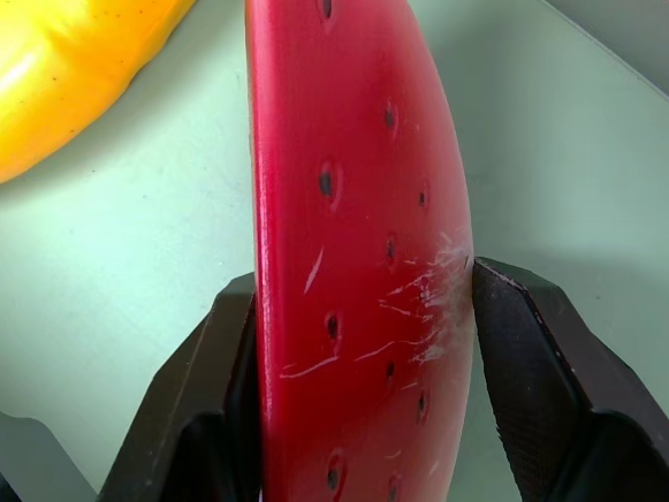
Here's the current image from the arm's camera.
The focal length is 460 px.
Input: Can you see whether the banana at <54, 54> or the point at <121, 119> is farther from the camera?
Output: From the camera's viewpoint, the farther of the banana at <54, 54> and the point at <121, 119> is the point at <121, 119>.
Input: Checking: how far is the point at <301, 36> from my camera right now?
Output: The point at <301, 36> is at a depth of 6.0 cm.
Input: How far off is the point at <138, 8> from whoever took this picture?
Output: In camera coordinates, the point at <138, 8> has a depth of 10.2 cm.
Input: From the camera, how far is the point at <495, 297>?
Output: The distance between the lens and the point at <495, 297> is 8.5 cm.
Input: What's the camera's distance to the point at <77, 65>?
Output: Seen from the camera, the point at <77, 65> lies at a depth of 10.4 cm.
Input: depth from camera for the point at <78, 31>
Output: The point at <78, 31> sits 10.0 cm from the camera.
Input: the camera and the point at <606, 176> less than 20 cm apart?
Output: yes
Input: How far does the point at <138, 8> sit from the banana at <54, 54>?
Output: As the crow flies, the banana at <54, 54> to the point at <138, 8> is 2.2 cm.
